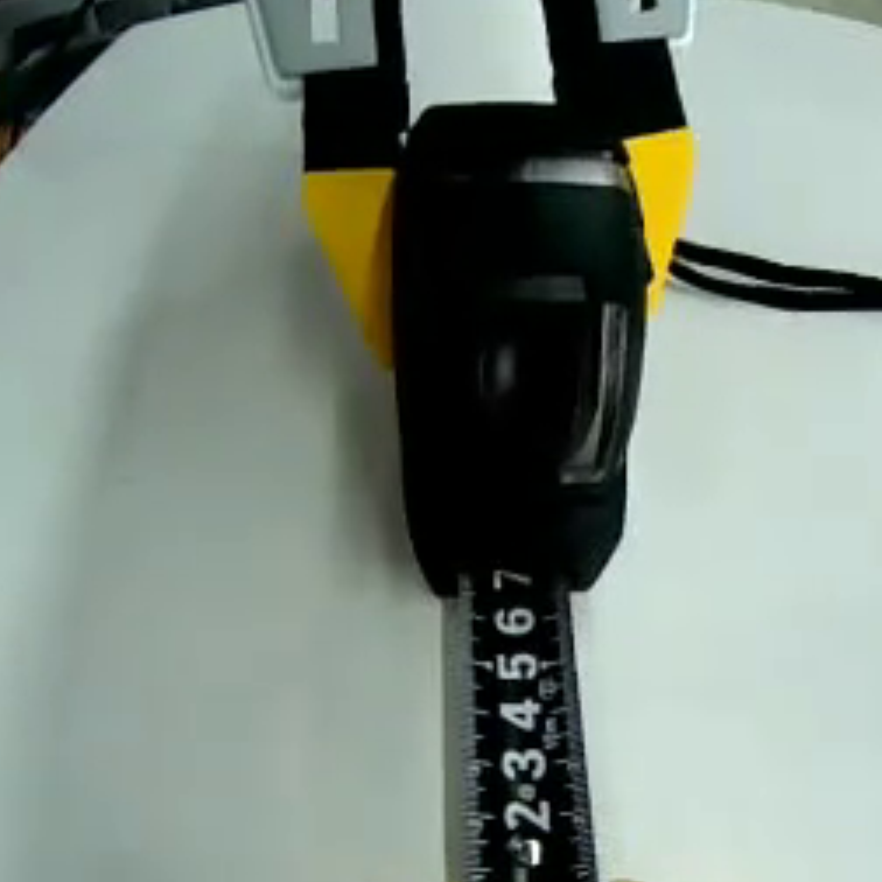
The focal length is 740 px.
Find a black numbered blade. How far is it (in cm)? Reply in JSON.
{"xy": [526, 817], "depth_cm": 12.6}
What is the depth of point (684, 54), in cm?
33.1
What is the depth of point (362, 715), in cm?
14.4
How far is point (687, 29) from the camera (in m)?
0.134
